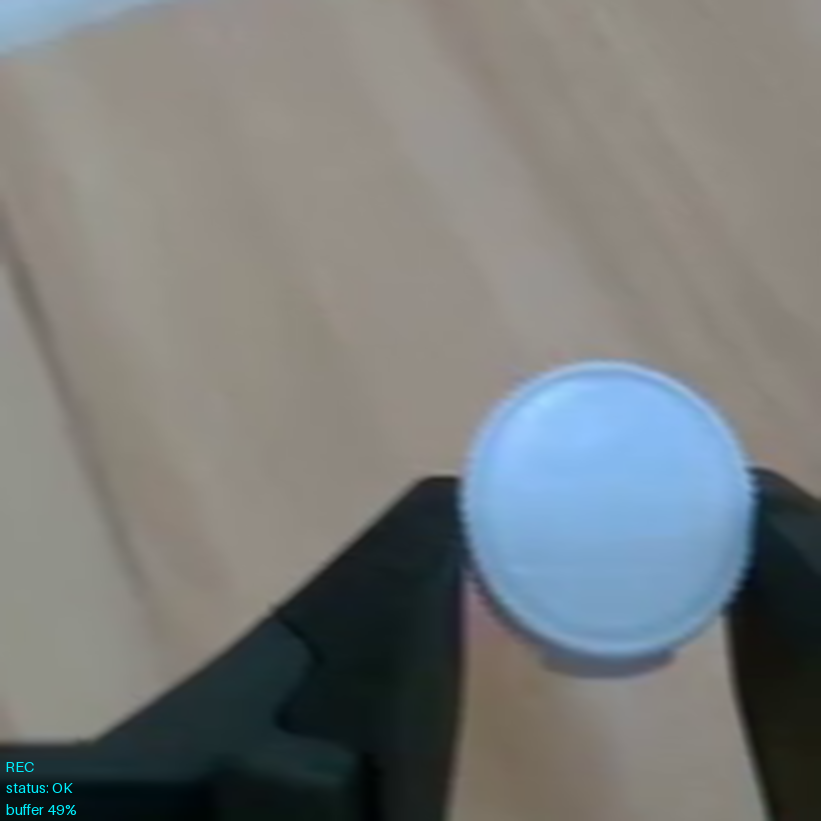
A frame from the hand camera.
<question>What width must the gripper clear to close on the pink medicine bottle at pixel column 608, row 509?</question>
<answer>2.5 cm.</answer>
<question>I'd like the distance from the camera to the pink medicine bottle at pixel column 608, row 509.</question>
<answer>9.5 cm.</answer>
